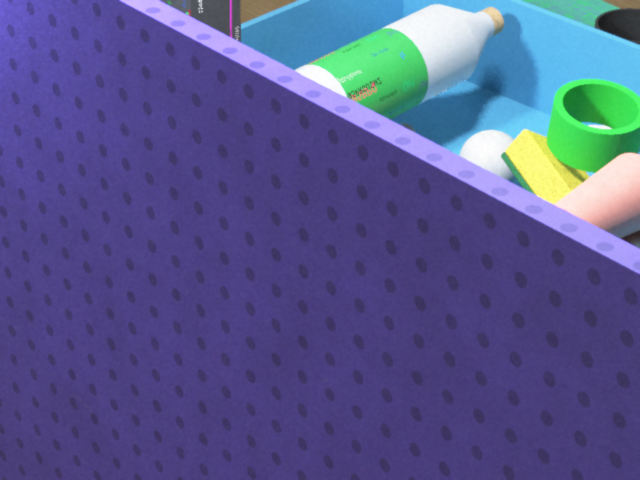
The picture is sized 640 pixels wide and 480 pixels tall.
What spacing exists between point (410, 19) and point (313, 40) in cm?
17.4

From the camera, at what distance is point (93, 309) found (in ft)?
5.515

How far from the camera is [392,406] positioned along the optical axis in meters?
1.429

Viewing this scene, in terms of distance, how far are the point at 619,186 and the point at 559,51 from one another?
38.4 cm

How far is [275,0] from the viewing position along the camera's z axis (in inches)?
196.68

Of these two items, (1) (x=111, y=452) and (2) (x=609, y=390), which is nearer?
(2) (x=609, y=390)

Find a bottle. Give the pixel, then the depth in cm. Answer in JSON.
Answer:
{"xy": [408, 59], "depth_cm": 230.1}

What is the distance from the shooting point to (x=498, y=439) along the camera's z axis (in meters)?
1.356

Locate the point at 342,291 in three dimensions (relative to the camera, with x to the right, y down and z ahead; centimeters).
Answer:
(1.4, 3.3, 142.9)

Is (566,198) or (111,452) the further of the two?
(566,198)

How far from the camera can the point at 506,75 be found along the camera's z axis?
2509 mm

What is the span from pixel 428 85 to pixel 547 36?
19.0 centimetres

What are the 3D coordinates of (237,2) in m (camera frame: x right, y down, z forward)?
(-0.078, -0.223, 2.123)

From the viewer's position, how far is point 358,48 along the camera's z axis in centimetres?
228.9

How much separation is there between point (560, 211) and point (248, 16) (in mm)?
3691

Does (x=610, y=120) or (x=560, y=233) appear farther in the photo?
(x=610, y=120)

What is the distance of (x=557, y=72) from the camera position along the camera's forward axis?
2.454 metres

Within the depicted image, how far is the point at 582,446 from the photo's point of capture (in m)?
1.298
